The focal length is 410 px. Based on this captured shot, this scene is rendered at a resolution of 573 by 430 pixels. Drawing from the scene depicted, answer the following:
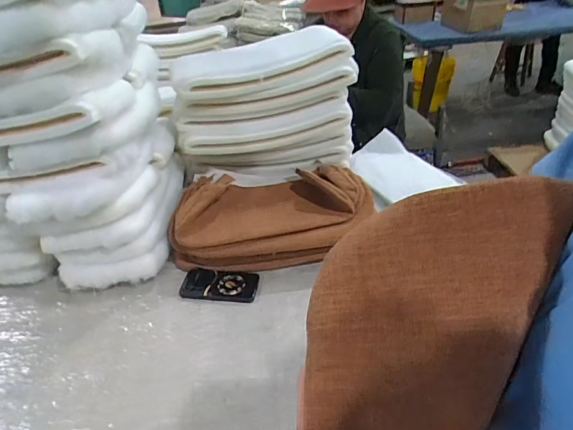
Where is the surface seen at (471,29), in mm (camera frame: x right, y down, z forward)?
(989, -994, 2231)

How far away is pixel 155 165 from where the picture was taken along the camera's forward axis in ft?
3.289

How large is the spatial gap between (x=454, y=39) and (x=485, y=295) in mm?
2324

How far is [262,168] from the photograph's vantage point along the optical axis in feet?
3.878

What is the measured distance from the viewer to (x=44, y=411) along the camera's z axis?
26.71 inches

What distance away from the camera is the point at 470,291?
27.2cm

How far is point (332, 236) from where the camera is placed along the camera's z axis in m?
0.900

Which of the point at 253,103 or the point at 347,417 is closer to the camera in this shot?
the point at 347,417

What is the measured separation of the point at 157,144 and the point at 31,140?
348 millimetres

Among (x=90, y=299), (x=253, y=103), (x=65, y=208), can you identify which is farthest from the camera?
(x=253, y=103)

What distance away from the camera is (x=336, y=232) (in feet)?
2.960

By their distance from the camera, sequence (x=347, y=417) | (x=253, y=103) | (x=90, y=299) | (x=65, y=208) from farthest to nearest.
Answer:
1. (x=253, y=103)
2. (x=90, y=299)
3. (x=65, y=208)
4. (x=347, y=417)

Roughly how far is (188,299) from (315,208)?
0.362 meters

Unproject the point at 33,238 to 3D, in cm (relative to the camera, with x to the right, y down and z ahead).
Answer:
(-54.6, 5.1, 85.4)

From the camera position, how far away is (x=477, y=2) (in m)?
2.145

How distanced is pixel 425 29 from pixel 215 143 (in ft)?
6.393

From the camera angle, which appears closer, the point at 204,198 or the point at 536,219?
the point at 536,219

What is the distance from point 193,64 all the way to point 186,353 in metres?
0.639

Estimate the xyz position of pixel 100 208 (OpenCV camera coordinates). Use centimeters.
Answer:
(-37.1, -1.3, 79.4)

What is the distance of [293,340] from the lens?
761 mm

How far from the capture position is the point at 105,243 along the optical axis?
0.834 metres

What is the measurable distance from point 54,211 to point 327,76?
70.8 centimetres
